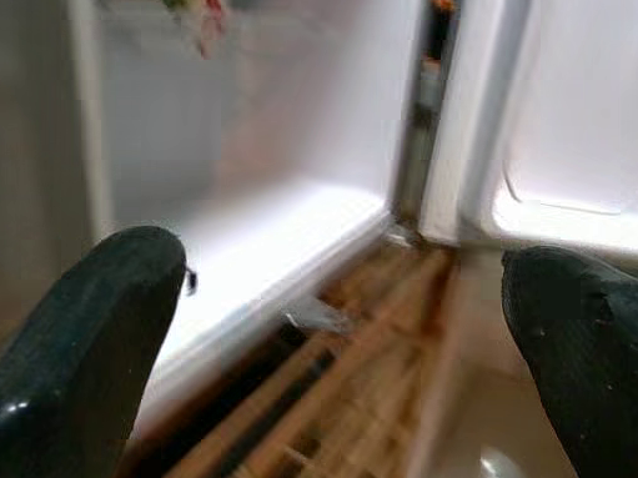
point (186, 372) distance from viewpoint: 28.6 cm
deeper of point (611, 331) and point (441, 144): point (441, 144)
point (96, 312) depth from viewpoint: 6.6 cm
